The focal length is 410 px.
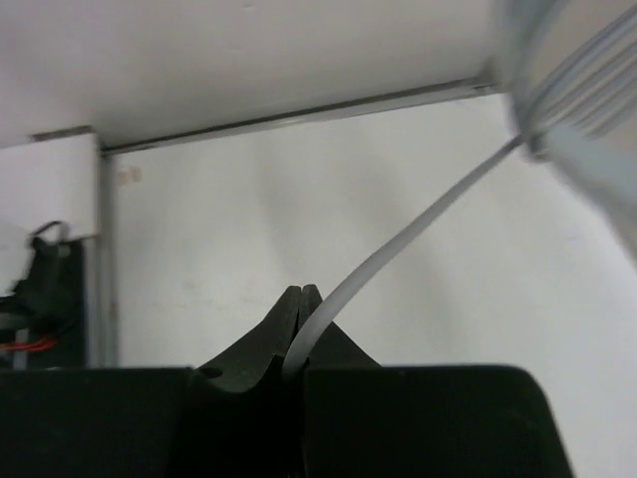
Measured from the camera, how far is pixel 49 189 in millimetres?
595

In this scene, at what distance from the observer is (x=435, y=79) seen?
2.634 feet

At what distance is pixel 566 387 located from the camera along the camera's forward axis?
0.487 meters

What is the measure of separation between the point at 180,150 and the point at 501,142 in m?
0.515

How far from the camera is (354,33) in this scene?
0.658 metres

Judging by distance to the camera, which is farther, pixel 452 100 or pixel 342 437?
pixel 452 100

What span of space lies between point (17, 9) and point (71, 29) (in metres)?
0.056

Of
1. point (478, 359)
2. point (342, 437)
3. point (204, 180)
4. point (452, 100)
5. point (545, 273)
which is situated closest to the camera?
point (342, 437)

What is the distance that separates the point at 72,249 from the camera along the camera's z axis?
547 mm

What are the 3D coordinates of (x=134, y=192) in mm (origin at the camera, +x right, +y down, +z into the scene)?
(-272, -68, 604)

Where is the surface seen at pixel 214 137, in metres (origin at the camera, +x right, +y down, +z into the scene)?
(-0.167, -0.163, 0.658)

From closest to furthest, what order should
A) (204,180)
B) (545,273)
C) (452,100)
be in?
(545,273)
(204,180)
(452,100)

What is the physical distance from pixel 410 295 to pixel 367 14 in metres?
0.436

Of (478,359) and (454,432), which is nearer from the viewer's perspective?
(454,432)

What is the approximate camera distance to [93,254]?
0.549 metres

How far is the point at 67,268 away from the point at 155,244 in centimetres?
11.4

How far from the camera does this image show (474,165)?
642 millimetres

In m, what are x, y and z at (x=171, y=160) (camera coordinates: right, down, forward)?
(-0.226, -0.121, 0.633)

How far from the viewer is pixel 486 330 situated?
1.697ft

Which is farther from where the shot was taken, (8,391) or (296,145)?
(296,145)

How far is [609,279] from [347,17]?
0.535 metres

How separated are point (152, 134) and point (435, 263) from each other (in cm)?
52.1

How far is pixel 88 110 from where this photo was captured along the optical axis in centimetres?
63.3
